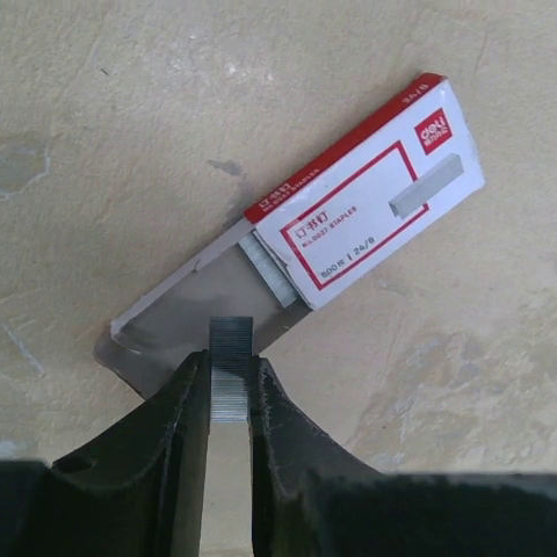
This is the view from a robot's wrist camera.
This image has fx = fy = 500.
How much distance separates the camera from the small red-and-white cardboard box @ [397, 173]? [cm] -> 14.5 centimeters
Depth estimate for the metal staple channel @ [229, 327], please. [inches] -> 5.8 inches
